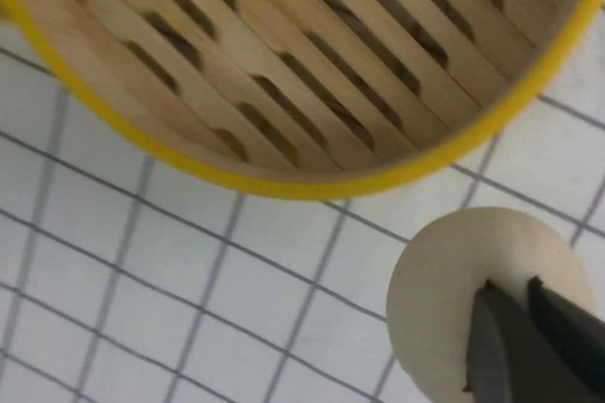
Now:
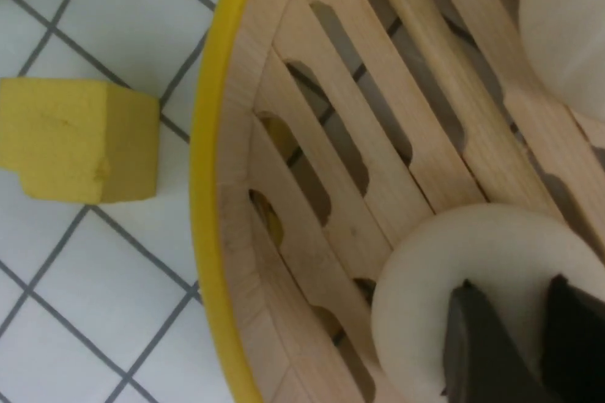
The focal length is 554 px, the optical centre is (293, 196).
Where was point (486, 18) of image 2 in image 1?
out of view
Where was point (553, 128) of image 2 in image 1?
out of view
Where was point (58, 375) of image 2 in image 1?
[15, 183]
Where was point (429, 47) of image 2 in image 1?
out of view
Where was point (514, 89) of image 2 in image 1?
out of view
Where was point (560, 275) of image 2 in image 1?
on the gripper
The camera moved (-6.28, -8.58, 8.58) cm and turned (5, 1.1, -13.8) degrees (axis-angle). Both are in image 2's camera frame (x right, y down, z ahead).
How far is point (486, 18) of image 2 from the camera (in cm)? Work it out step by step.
In image 1: out of view, so can't triangulate
Estimated depth ≈ 14.8 cm
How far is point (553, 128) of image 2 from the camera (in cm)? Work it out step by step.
In image 1: out of view, so can't triangulate
Estimated depth ≈ 14.8 cm
